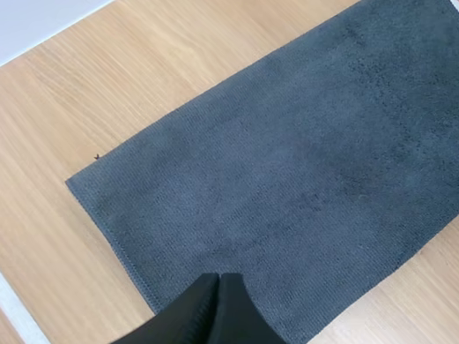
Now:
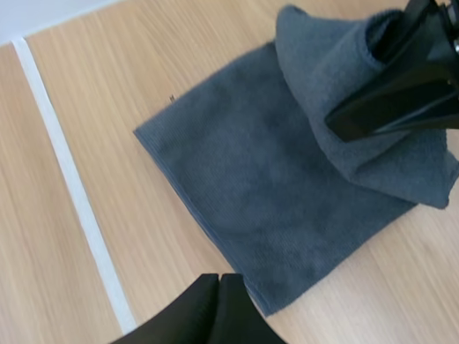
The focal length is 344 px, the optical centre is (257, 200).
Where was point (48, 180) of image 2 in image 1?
out of view
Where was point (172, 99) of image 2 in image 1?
[98, 158]
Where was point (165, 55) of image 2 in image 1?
[77, 111]
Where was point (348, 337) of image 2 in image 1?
out of view
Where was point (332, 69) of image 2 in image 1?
moved
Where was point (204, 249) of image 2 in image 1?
hidden
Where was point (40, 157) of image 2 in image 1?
out of view
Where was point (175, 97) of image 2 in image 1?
[101, 155]
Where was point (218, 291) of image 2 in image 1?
on the gripper
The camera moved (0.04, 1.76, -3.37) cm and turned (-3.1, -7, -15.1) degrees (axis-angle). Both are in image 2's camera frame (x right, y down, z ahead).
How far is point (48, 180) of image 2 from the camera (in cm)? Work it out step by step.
Same point in image 1: out of view, so can't triangulate
Depth by eye ≈ 28.7 cm
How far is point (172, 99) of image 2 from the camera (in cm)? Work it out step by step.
Same point in image 1: (98, 158)
Lens distortion: small
Corrected for the turn = (98, 158) rotated by (3.1, 7, 15.1) degrees = (163, 108)
Parallax in x = 163 - 172 = -9 px, too small to triangulate
Depth by eye ≈ 30.4 cm
